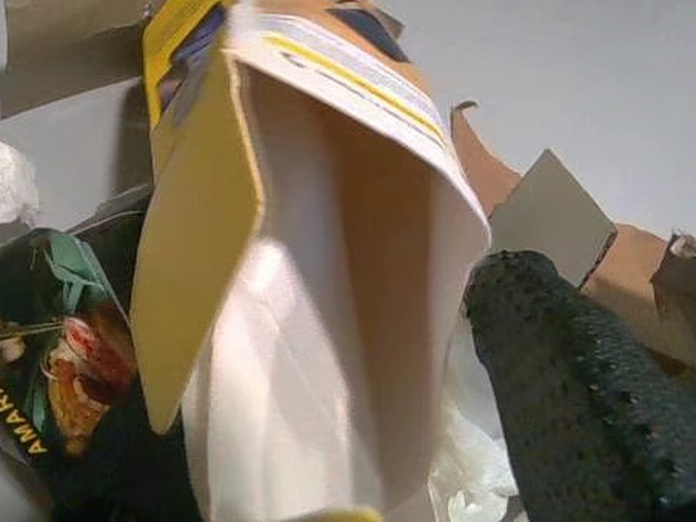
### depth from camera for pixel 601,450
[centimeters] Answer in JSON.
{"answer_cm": 6.3}

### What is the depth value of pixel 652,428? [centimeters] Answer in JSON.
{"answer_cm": 6.2}

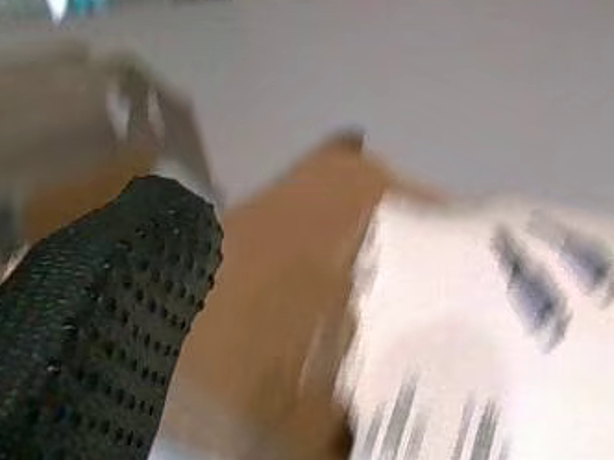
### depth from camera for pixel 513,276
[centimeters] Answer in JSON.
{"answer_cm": 15.8}

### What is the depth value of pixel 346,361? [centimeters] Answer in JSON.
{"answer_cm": 15.3}

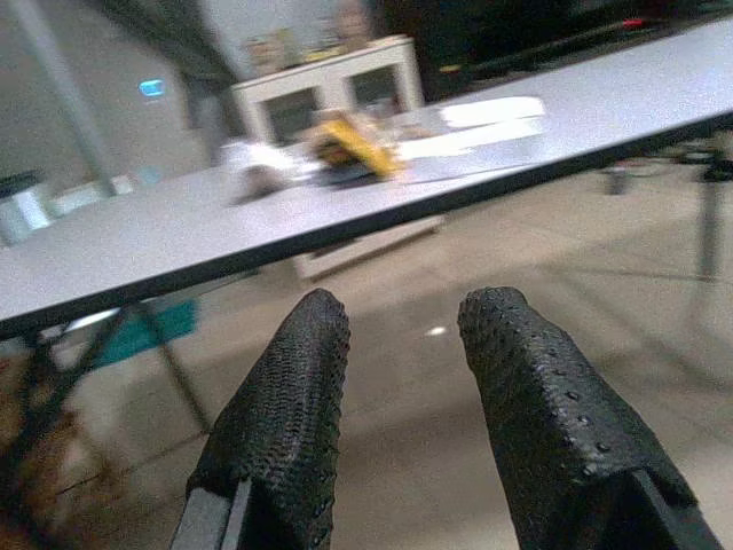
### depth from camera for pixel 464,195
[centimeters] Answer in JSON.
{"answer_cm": 48.9}

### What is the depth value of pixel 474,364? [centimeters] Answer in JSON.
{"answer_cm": 9.4}

